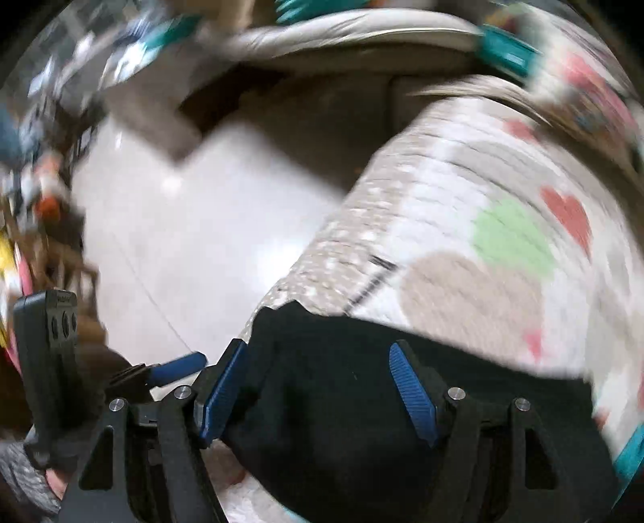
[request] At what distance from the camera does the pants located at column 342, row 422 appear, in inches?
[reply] approx. 6 in
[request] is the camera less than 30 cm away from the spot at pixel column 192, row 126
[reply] no
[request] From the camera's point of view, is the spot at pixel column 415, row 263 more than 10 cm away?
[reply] yes
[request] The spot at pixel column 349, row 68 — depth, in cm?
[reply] approx. 32 cm
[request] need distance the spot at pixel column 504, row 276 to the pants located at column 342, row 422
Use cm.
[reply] approx. 18 cm
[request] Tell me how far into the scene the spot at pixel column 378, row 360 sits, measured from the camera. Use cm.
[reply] approx. 16 cm
